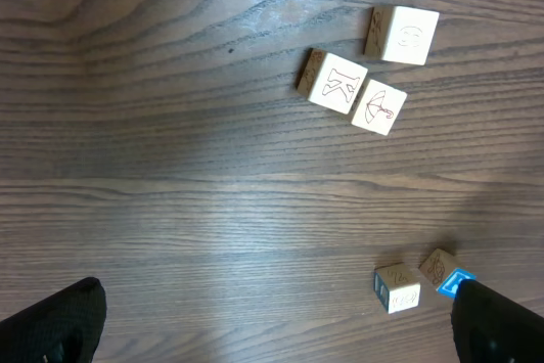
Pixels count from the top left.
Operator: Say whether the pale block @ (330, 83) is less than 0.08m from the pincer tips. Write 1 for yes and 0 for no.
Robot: 0
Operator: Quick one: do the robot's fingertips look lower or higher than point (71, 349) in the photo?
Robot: higher
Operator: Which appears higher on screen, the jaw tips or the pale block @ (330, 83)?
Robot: the pale block @ (330, 83)
